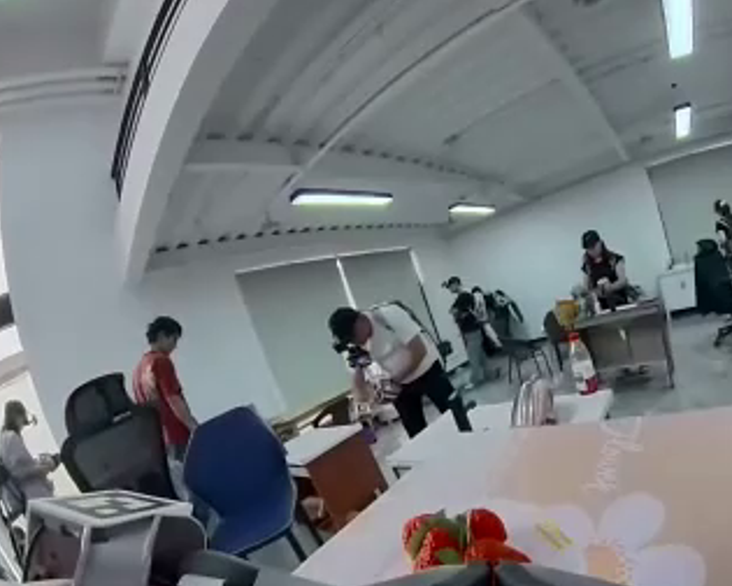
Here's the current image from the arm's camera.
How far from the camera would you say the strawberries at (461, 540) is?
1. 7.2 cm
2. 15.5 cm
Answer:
2
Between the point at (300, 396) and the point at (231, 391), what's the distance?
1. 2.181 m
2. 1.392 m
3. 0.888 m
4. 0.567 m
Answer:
3
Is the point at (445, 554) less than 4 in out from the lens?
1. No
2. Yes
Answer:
1
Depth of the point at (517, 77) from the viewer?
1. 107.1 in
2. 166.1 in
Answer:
1
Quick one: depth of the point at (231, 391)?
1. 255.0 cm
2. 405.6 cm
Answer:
2
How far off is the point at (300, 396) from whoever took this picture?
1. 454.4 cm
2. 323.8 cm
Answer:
1
